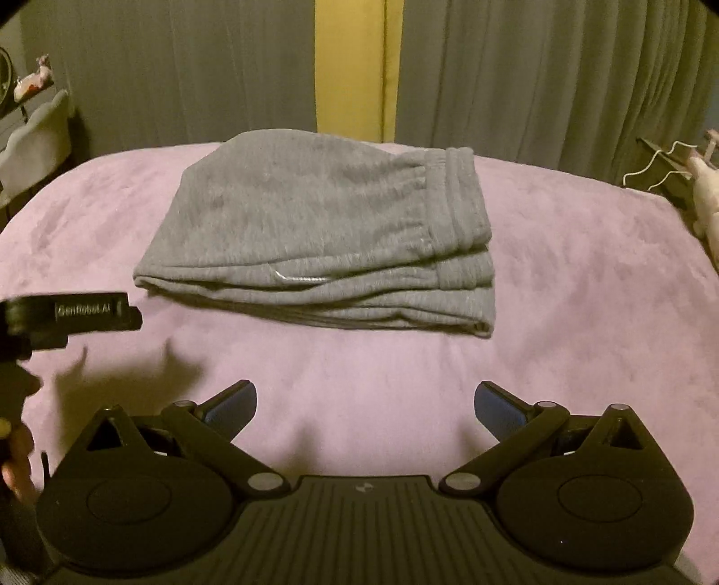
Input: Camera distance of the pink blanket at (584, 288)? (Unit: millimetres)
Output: Relative to the camera, the pink blanket at (584, 288) sits at a depth of 328 mm.
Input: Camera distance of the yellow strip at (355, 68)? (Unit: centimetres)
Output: The yellow strip at (355, 68) appears at a camera distance of 90.5 cm.
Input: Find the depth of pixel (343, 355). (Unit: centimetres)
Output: From the lens, pixel (343, 355) is about 26.4 cm away.
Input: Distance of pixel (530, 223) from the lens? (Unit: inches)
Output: In camera coordinates, pixel (530, 223) has a depth of 15.6 in.
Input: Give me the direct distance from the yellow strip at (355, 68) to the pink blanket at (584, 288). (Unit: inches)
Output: The yellow strip at (355, 68) and the pink blanket at (584, 288) are 39.5 in apart.
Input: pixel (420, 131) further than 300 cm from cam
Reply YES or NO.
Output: NO
